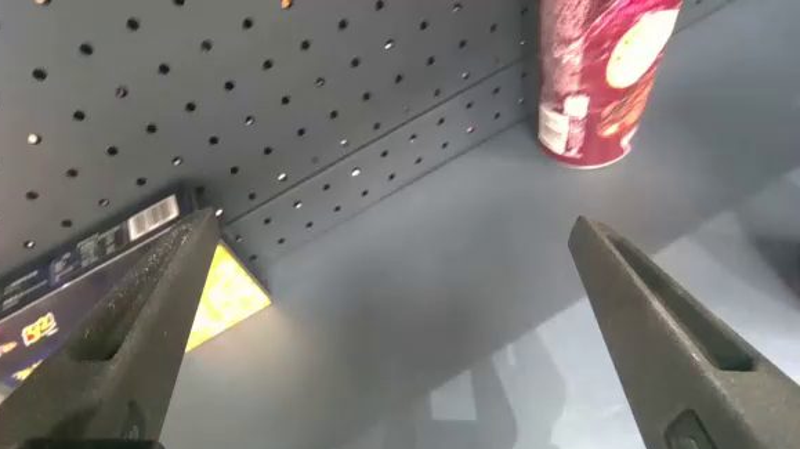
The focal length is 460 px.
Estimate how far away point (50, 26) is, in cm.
20.3
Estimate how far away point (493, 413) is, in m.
0.25
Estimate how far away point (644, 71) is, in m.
0.28
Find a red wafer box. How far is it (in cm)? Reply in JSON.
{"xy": [604, 35], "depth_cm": 25.7}
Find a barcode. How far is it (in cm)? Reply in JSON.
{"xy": [159, 213], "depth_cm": 26.6}
